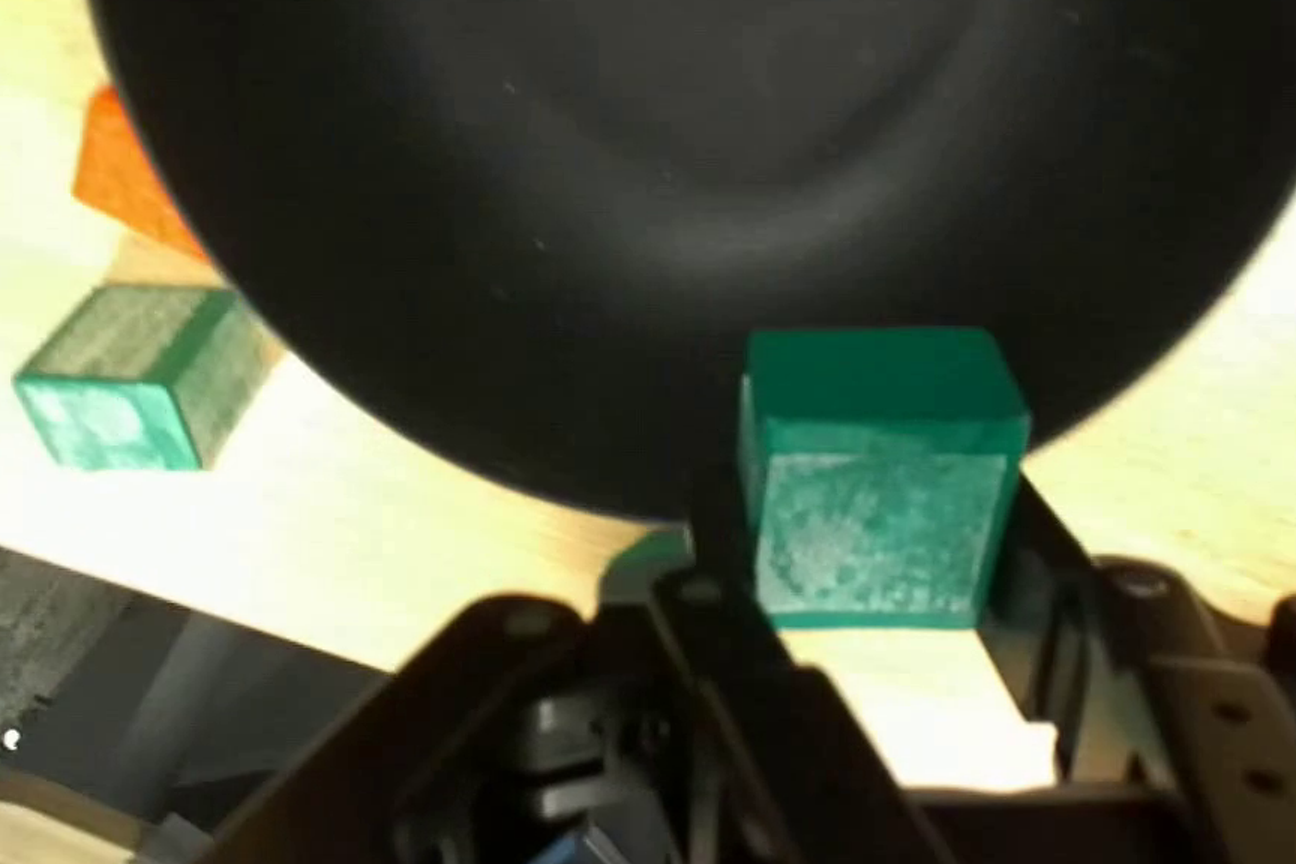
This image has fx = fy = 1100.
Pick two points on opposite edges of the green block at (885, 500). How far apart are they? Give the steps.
True span ≈ 3.9 cm
Edge pixels: (885, 329), (885, 627)
Apparent span = 627 - 329 = 298 px
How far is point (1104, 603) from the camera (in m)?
0.124
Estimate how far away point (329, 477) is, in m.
0.303
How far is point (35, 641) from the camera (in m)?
1.864
